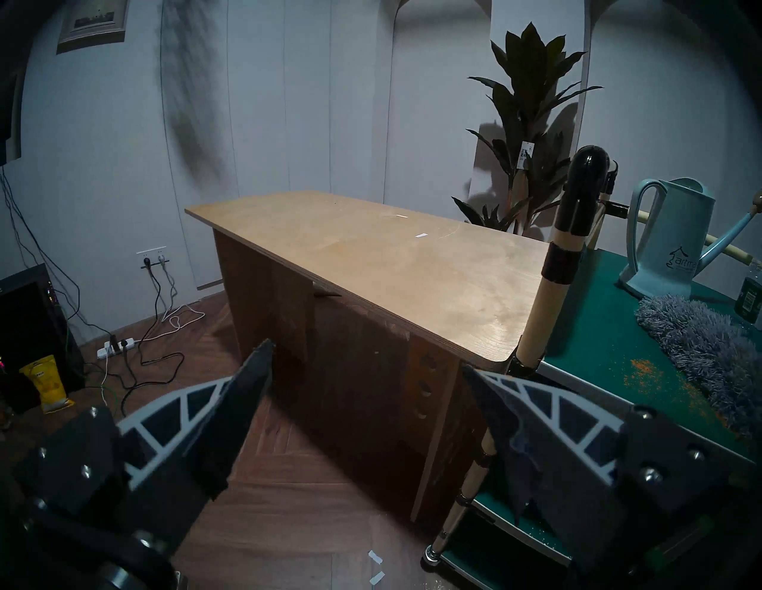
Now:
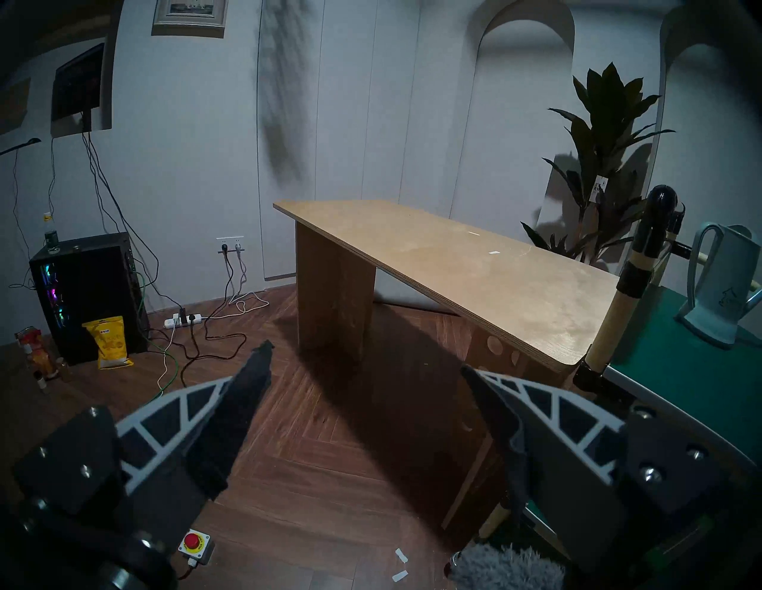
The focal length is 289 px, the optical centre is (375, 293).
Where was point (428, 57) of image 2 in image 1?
[343, 35]
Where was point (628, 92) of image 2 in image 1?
[550, 52]
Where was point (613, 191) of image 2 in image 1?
[541, 155]
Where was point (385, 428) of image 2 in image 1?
[342, 427]
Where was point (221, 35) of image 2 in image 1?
[122, 38]
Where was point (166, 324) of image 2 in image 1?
[99, 355]
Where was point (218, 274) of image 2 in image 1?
[144, 291]
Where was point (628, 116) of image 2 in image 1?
[551, 77]
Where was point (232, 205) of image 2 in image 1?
[148, 215]
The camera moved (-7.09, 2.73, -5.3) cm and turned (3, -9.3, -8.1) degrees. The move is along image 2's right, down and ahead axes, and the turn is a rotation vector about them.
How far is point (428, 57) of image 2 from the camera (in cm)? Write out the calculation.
In image 1: (343, 35)
Lens distortion: too large to triangulate
Depth ≈ 196.5 cm
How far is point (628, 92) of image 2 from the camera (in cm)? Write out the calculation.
In image 1: (550, 52)
Lens distortion: too large to triangulate
Depth ≈ 91.1 cm
